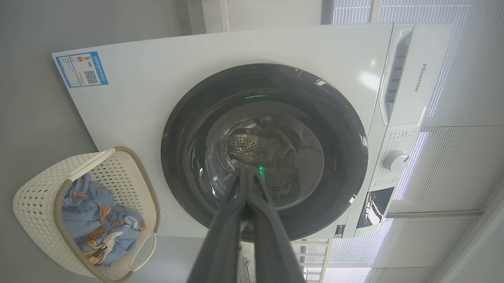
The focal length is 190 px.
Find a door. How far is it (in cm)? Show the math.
Location: (189, 130)
Edges: (162, 134), (362, 163)
Size in pixels = √((362 − 162)² + (163 − 134)²) = 202 px
Physical size ≈ 44.7 cm
Depth = focal length × physical size / size in pixels = 190 × 44.7 / 202 = 42.0 cm
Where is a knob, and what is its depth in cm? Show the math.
Location: (395, 161)
Edges: (390, 171), (402, 151)
Size in pixels = √((402 − 390)² + (171 − 151)²) = 23 px
Physical size ≈ 5.4 cm
Depth = focal length × physical size / size in pixels = 190 × 5.4 / 23 = 44.6 cm
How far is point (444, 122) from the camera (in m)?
1.429
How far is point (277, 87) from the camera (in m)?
0.377
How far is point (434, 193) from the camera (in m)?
1.750
